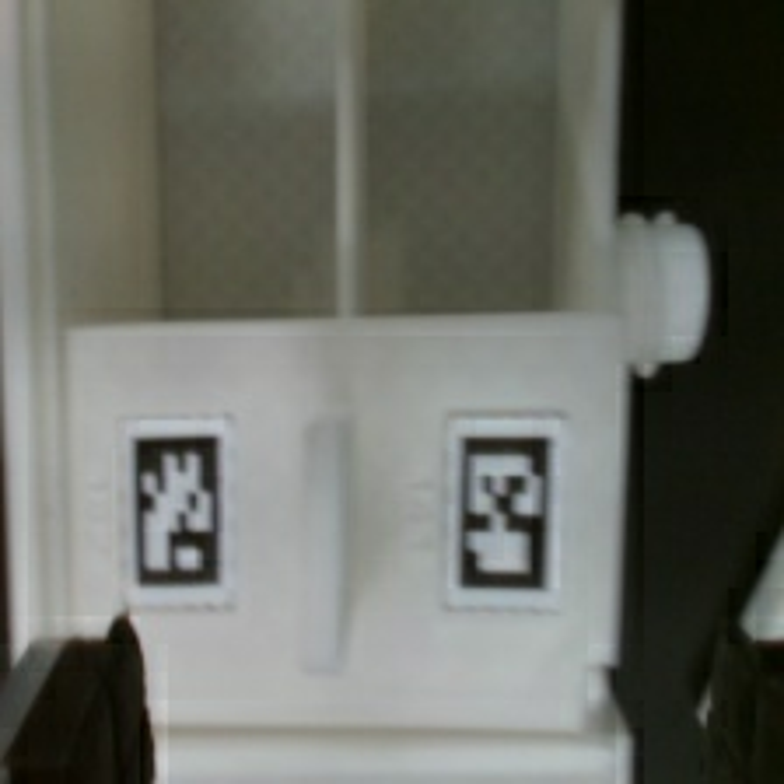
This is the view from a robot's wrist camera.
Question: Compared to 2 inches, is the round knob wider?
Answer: No.

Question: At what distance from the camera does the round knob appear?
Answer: 5.3 inches.

